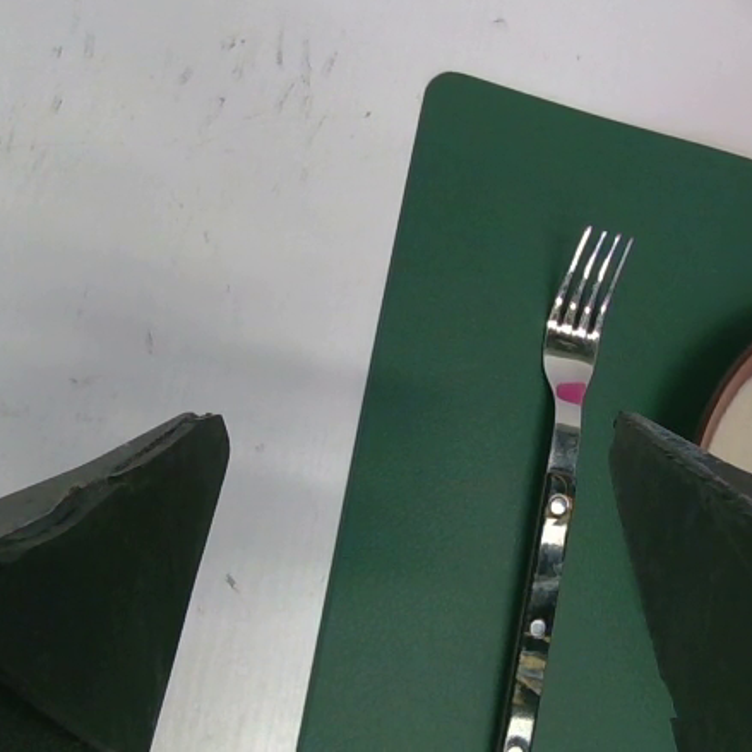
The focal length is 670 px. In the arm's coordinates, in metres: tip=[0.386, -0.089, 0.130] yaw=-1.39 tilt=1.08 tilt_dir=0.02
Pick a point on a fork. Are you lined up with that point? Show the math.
Fork: pixel (562, 495)
Going straight down, the gripper lands at: (333, 446)
Gap right in the image ≈ 0.088 m
Gap up in the image ≈ -0.018 m
Image right, in the arm's axes = (cos(yaw), sin(yaw)) = (cos(-1.39), sin(-1.39)) = (0.180, -0.984)
Image up, in the arm's axes = (-sin(yaw), cos(yaw)) = (0.984, 0.180)
Move = gap right * image right + gap up * image up = 0.088 * (0.180, -0.984) + (-0.018) * (0.984, 0.180) = (-0.002, -0.090) m
New position = tip + move = (0.386, -0.089) + (-0.002, -0.090) = (0.384, -0.179) m
Distance to move = sqrt((-0.002)^2 + (-0.090)^2) = 0.090 m
Lined up (within 0.02 m)? 0.090 >= 0.02, so no
